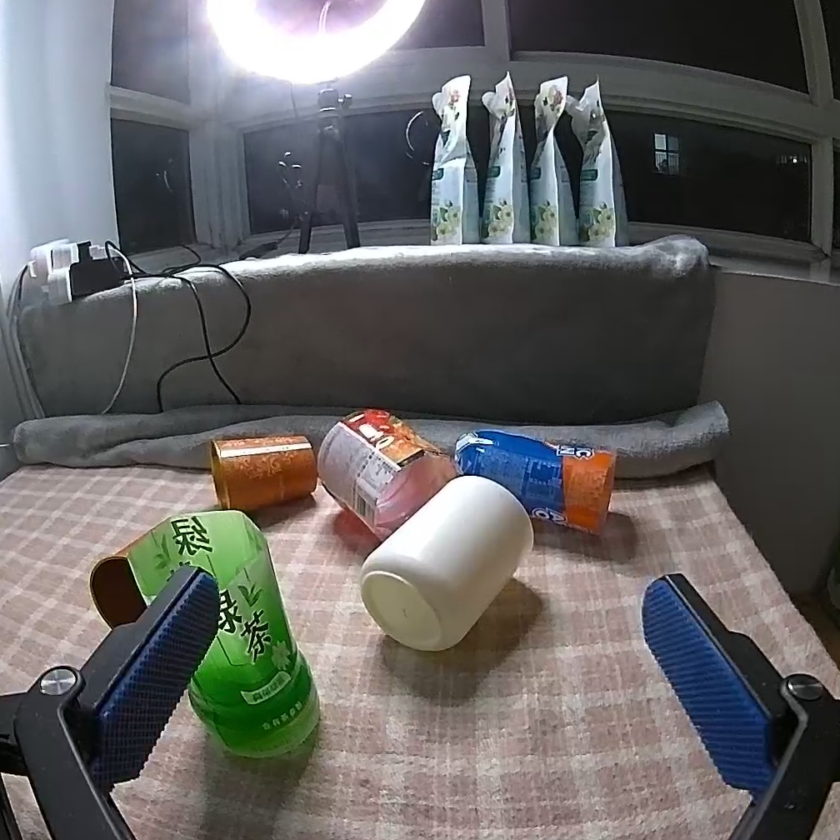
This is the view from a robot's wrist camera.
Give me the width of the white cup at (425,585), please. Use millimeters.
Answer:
67 millimeters
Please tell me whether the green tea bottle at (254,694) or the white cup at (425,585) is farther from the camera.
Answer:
The white cup
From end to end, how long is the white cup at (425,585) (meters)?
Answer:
0.112 meters
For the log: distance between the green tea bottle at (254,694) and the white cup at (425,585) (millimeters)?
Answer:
102 millimeters
